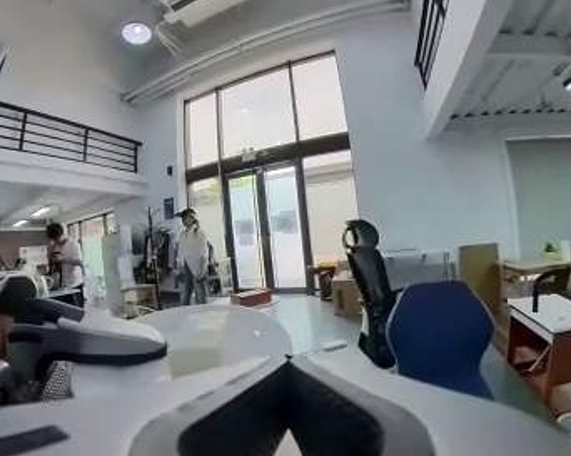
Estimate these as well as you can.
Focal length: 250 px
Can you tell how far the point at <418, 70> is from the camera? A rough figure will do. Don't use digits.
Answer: Three hundred twenty-nine centimetres
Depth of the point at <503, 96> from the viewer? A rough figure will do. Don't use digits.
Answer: Two hundred thirty-one centimetres
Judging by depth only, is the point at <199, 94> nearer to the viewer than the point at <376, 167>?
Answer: No
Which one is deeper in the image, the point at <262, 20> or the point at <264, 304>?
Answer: The point at <262, 20>
